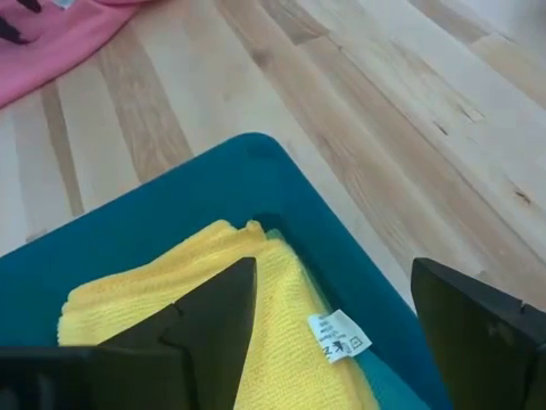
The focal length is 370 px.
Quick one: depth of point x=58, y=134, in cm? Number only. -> 33.3
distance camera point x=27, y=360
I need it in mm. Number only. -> 37
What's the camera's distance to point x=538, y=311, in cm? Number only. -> 6.7
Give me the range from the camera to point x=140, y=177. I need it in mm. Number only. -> 294
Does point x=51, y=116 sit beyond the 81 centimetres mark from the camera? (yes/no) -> No
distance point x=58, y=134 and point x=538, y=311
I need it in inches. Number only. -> 14.4
